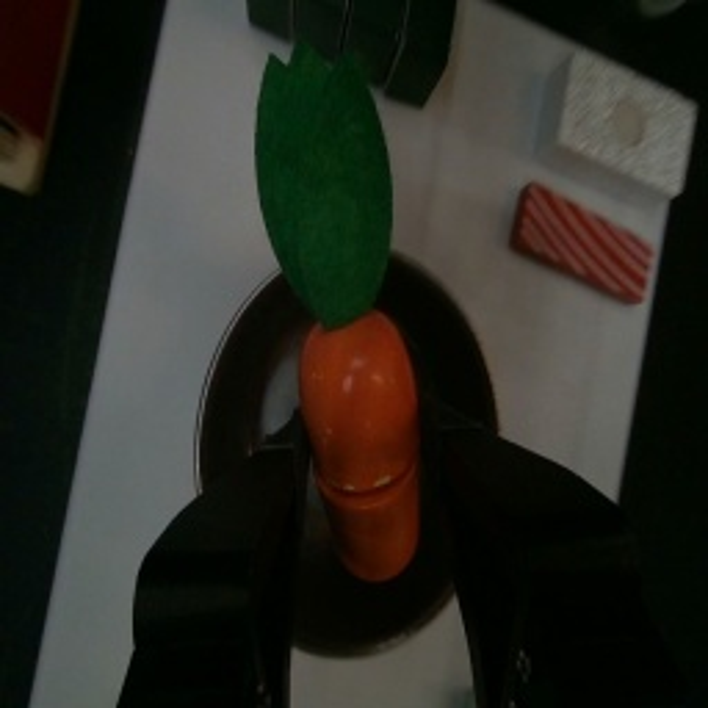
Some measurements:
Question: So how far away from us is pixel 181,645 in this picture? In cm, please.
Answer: Somewhere near 6.9 centimetres.

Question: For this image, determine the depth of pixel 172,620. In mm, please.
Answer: 69 millimetres from the camera.

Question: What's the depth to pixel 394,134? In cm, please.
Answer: It's 20.1 centimetres away.

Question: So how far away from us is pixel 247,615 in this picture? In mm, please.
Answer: It's roughly 69 millimetres from the lens.

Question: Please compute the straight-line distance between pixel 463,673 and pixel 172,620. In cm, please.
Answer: Straight line: 19.5 centimetres.

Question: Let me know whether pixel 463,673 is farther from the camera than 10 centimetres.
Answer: Yep.

